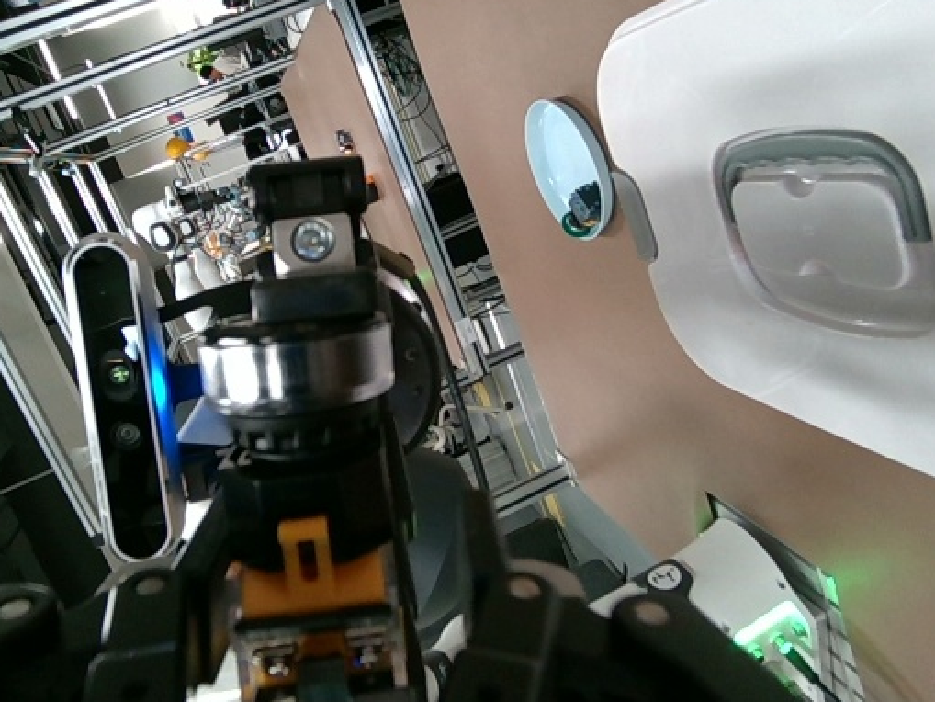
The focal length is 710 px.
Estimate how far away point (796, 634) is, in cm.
74.3
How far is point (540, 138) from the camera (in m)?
0.939
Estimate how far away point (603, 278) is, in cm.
95.4
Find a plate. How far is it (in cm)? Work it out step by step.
Pixel: (568, 157)
Edges: (547, 99), (593, 238)
Apparent size = sqrt((593 - 547)^2 + (238 - 99)^2) = 146 px
True size ≈ 18.6 cm
Distance from the camera = focal length * true size / apparent size = 710 * 18.6 / 146 = 90.5 cm
